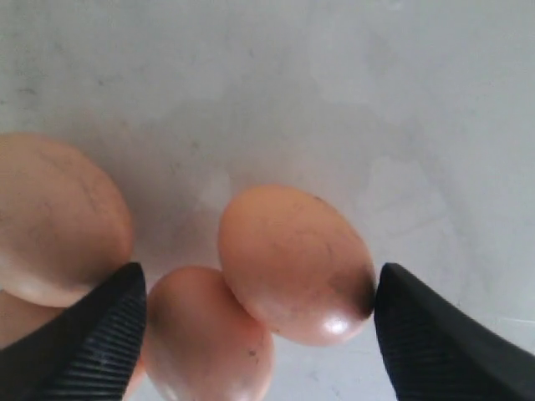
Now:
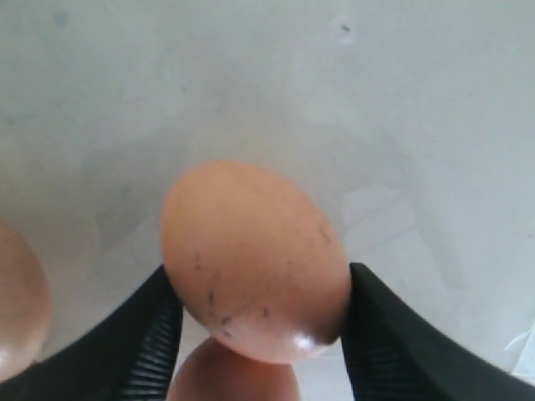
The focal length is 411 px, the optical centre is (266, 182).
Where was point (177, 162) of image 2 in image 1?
[241, 119]
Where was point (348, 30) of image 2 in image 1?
out of view
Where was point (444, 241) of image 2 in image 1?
[484, 196]
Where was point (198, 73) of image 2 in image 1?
[262, 37]
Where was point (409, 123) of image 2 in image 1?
[454, 82]
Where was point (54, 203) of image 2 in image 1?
[135, 155]
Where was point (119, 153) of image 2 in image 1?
[192, 111]
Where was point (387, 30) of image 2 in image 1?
out of view
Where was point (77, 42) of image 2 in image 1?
[159, 11]
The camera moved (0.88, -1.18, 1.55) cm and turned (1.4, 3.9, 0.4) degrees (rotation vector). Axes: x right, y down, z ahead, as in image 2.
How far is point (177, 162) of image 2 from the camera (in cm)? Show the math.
Match in image 1: (241, 119)
Lens distortion: small
With the camera's turn undone = (241, 119) rotated by (-1.4, -3.9, -0.4) degrees = (212, 129)
Disparity in x = 212 − 177 = 35 px
Pixels from centre = 212 − 266 = -54 px
Depth = (focal length × move right − pixels from centre × move ahead) ÷ disparity = (411 × 0.88 − (-54) × 1.55) ÷ 35 = (361.68 − (-83.7)) ÷ 35 = 445.38 ÷ 35 = 12.7 cm
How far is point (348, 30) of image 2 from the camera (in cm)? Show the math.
Match in image 1: out of view, so can't triangulate
Estimated depth ≈ 11.7 cm
